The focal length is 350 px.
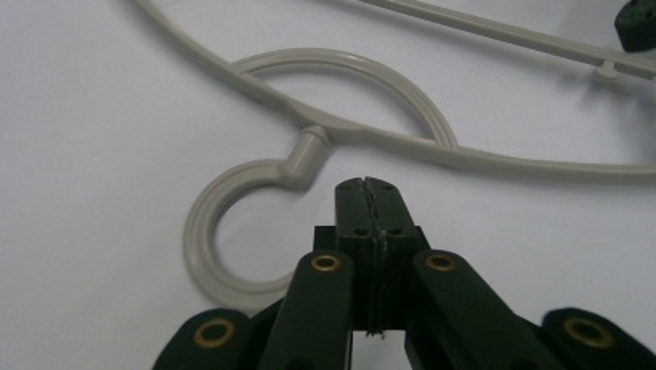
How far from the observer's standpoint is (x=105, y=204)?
150mm

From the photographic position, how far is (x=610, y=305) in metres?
0.13

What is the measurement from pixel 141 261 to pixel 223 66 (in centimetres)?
10.3

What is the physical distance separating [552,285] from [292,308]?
4.77 inches

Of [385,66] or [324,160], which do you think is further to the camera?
[385,66]

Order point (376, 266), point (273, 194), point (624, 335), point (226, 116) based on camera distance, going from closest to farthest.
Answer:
point (624, 335)
point (376, 266)
point (273, 194)
point (226, 116)

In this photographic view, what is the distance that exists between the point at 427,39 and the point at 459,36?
1.9 cm

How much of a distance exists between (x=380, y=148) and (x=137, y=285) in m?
0.12

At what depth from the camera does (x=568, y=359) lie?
0.05 metres

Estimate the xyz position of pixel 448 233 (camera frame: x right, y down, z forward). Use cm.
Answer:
(5.0, 2.0, 14.5)

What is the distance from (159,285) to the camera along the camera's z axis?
0.437 feet

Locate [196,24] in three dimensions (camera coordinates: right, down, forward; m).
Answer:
(-0.078, -0.095, 0.206)

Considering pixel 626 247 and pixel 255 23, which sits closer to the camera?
pixel 626 247

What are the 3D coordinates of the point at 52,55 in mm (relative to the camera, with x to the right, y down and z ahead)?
(-154, -73, 193)

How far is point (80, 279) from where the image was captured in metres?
0.13

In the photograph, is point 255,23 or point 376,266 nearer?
point 376,266

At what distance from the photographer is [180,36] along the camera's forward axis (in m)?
0.20

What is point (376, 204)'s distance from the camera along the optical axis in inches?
3.69

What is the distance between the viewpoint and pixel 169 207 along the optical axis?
149 millimetres

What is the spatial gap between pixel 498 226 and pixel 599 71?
0.332 ft

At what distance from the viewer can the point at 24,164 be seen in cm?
15.9

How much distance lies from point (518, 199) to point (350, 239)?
0.352 feet

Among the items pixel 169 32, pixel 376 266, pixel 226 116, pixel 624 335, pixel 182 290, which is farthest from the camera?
pixel 169 32
